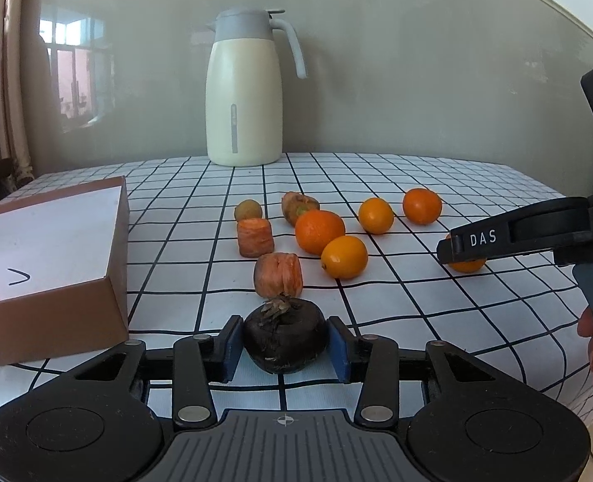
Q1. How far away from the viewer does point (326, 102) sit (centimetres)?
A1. 59.8 cm.

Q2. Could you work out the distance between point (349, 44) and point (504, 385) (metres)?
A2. 0.659 m.

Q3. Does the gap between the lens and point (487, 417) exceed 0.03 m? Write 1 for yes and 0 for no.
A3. 1

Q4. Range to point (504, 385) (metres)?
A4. 0.062 m.

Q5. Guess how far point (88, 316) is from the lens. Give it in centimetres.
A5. 13.8 cm.

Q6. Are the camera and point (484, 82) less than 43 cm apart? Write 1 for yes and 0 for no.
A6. 0

